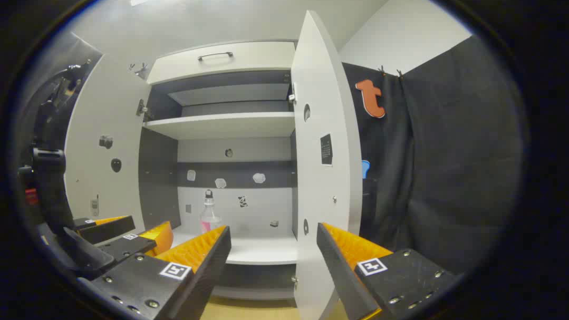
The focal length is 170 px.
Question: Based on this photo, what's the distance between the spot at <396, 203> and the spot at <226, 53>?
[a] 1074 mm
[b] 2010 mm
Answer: [a]

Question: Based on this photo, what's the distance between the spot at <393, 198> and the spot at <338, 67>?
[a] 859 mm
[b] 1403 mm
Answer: [a]

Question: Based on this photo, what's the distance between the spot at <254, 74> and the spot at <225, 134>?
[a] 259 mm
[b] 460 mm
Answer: [a]

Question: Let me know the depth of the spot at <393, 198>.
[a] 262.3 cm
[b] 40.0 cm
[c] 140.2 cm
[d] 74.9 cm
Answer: [d]

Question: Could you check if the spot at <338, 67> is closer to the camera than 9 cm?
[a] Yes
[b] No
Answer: [b]

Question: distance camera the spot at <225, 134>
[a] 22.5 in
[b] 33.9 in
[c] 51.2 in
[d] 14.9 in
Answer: [a]

